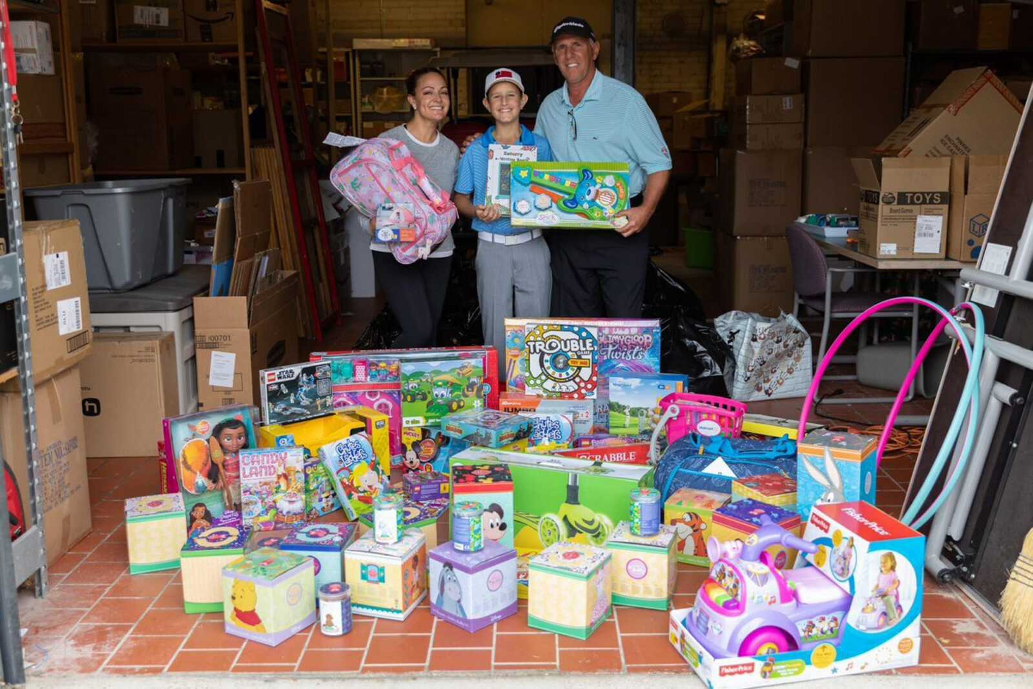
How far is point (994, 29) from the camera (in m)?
6.879
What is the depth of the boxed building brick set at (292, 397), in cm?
408.2
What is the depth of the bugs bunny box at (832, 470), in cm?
321.7
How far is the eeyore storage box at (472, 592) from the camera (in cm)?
292.0
